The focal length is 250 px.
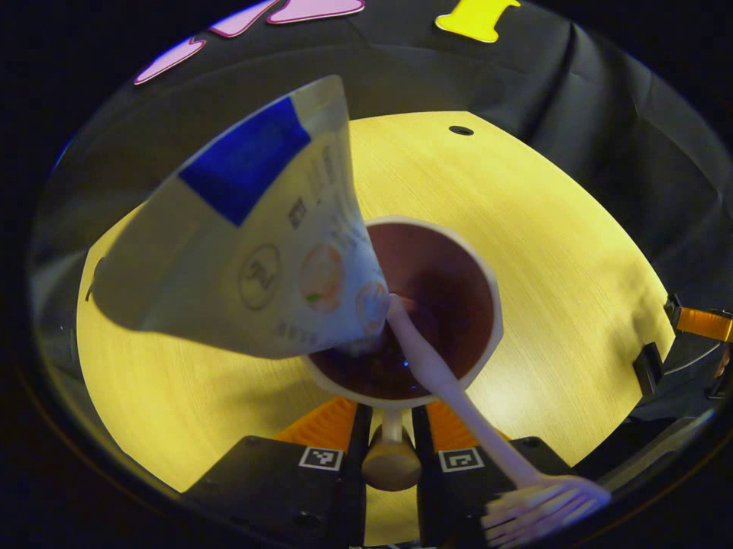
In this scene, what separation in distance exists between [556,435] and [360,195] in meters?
0.401

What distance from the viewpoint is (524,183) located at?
308mm

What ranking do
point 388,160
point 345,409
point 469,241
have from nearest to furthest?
point 345,409
point 469,241
point 388,160

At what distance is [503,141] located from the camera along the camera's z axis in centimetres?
37.8

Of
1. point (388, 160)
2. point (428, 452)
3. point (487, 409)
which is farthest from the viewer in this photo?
point (388, 160)

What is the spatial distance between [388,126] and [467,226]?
0.308 m

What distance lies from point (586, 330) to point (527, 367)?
0.104 metres

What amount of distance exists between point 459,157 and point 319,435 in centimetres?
43.1

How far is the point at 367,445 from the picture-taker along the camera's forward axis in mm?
80

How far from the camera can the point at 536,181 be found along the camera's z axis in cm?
31.0

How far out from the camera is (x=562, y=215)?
272 millimetres

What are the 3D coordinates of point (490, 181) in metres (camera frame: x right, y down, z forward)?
(0.181, -0.161, 0.309)

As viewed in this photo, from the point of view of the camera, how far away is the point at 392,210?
28.5 centimetres

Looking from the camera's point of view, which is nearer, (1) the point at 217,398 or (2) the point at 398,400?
(2) the point at 398,400

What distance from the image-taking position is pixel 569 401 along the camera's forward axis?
0.154 metres

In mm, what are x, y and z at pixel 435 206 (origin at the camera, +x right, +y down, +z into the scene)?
(85, -98, 286)

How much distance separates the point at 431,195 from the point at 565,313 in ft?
0.774

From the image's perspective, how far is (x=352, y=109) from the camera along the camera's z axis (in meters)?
0.377

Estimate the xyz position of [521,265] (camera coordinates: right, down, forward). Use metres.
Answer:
(0.175, -0.013, 0.237)

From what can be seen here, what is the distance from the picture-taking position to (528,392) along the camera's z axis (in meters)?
0.169

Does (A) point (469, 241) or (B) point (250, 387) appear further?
(A) point (469, 241)

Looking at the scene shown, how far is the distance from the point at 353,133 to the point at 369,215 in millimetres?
248
